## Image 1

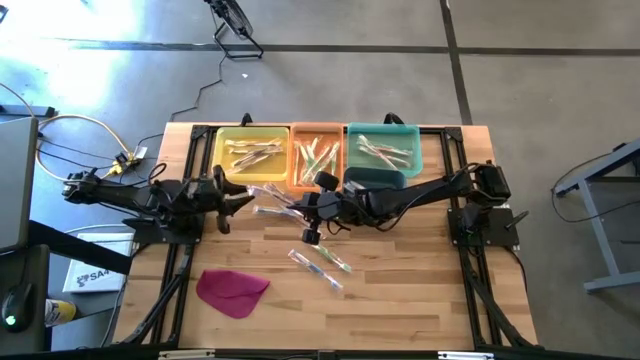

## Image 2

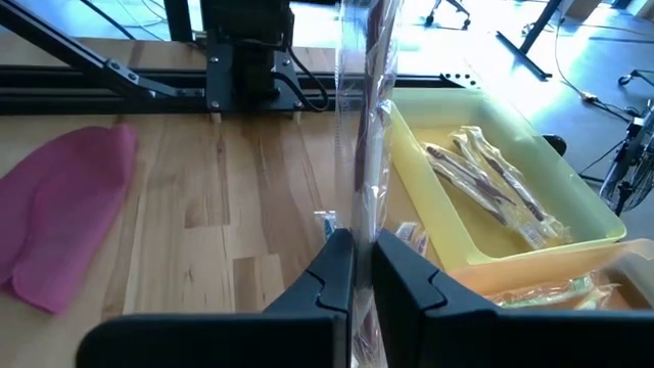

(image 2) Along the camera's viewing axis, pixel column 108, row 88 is three hundred eighty-five millimetres out.
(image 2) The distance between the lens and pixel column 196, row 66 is four hundred ninety-six millimetres.
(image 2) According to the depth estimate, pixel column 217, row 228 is three hundred thirty millimetres from the camera.
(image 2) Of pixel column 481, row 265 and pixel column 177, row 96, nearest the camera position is pixel column 481, row 265.
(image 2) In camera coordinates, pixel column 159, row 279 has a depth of two hundred eighty-seven millimetres.
